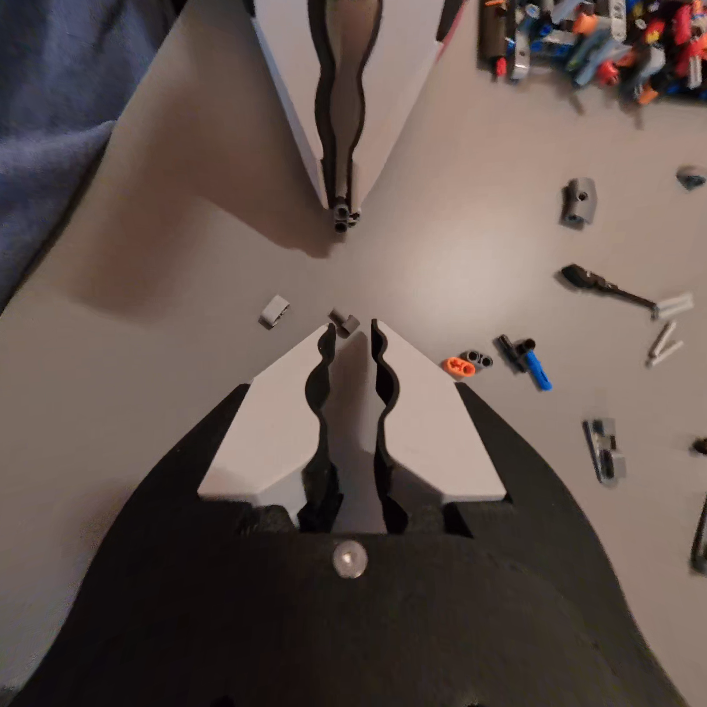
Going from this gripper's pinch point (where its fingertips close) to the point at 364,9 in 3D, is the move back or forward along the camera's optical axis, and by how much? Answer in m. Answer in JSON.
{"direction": "forward", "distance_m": 0.027}

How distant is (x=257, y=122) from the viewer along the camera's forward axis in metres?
0.170

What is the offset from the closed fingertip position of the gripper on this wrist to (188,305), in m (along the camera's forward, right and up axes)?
(0.006, -0.089, 0.011)

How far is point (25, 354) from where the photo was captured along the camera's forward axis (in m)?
0.150

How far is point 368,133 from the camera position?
114mm

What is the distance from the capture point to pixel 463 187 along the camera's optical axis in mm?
176

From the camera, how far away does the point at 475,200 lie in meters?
0.175

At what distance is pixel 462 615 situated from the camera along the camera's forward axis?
0.043m

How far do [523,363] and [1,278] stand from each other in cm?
26.2

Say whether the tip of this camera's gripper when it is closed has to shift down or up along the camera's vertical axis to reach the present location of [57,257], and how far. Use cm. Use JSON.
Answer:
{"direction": "up", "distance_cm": 3.5}

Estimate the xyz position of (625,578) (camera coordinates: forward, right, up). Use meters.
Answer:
(0.162, 0.149, -0.123)

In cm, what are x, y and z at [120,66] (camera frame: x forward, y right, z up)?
(15.7, -12.4, 15.2)

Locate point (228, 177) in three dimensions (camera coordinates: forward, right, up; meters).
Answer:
(0.166, -0.070, 0.098)

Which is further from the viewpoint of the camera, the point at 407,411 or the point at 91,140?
the point at 91,140

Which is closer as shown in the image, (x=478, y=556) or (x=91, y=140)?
(x=478, y=556)

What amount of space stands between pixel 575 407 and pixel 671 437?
2.34 inches

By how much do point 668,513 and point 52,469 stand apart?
329mm

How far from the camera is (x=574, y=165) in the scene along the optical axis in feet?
0.595

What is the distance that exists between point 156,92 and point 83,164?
0.193 feet

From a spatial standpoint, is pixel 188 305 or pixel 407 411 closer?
pixel 407 411

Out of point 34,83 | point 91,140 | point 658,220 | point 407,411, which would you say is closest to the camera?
point 407,411

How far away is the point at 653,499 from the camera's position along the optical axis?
0.167m

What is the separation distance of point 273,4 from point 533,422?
0.686 ft

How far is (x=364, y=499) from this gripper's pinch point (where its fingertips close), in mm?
92

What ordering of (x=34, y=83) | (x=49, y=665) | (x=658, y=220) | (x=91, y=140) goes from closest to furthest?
(x=49, y=665)
(x=34, y=83)
(x=91, y=140)
(x=658, y=220)

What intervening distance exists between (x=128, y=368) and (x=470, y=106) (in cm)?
24.6

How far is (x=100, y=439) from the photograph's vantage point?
5.89 inches
